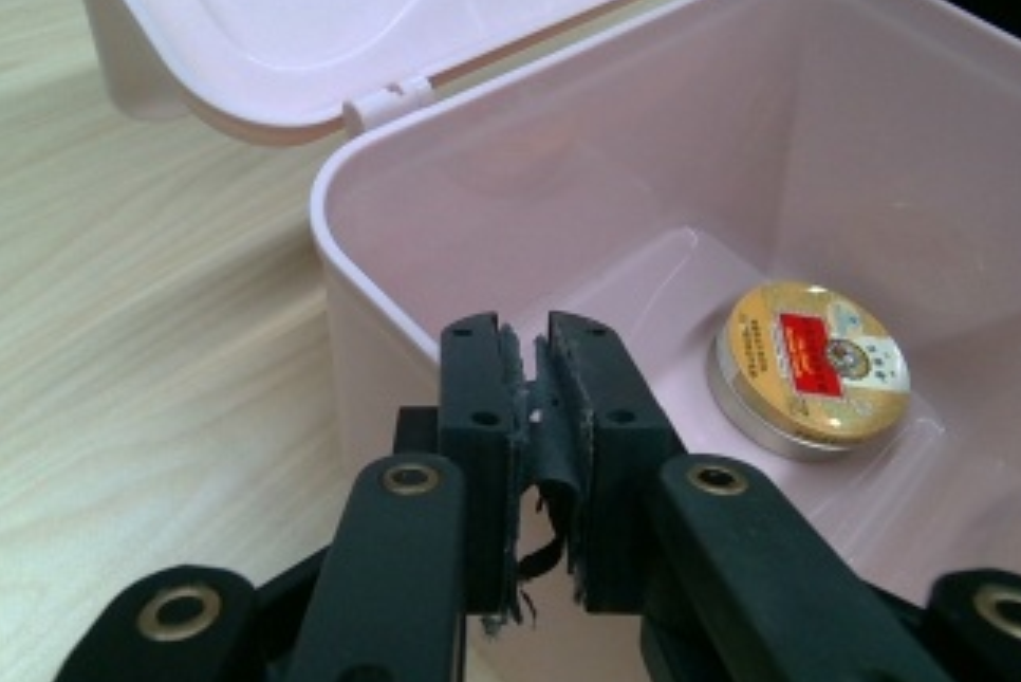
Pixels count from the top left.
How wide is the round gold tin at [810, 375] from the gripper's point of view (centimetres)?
6.6 cm
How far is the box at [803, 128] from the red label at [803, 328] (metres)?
0.076 m
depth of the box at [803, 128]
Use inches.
10.2 in
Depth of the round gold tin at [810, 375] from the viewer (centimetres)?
24.6 cm
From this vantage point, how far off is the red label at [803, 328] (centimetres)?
25.8 cm
